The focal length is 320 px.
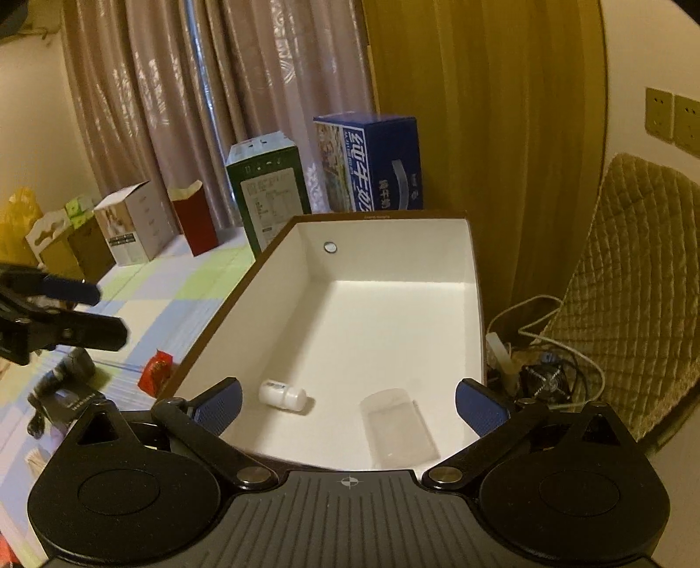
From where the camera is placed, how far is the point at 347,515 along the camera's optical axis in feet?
0.154

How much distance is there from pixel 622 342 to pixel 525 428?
0.556 m

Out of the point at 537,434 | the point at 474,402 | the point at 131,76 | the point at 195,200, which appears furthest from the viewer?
the point at 131,76

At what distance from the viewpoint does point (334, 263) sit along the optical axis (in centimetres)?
49.2

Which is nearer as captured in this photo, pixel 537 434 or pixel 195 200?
pixel 537 434

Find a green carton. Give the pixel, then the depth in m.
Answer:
[267, 192], 0.524 m

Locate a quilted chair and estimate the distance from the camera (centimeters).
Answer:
(630,284), 40.8 centimeters

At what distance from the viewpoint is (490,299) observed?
78.2 cm

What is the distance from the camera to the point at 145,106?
48.70 inches

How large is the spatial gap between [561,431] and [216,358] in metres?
0.294

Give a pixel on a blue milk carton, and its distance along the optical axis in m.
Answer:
[372,161], 0.449 m

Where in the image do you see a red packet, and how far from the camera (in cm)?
(155, 372), 38.8 cm

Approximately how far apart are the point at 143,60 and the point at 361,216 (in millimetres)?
1670

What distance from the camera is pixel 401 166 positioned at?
0.463m

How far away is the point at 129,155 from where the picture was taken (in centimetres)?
144.5

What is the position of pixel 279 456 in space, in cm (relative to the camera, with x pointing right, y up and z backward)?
(-6.8, -15.4, -29.8)

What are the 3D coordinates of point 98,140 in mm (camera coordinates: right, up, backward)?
(-1552, 1008, -1405)

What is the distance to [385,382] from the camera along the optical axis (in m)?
0.352

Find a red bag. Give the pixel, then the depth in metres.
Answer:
[192,218], 0.635 metres

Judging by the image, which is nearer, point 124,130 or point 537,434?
point 537,434

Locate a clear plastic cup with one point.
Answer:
(398, 426)

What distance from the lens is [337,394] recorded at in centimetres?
34.9

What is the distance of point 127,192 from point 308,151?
2.965 feet
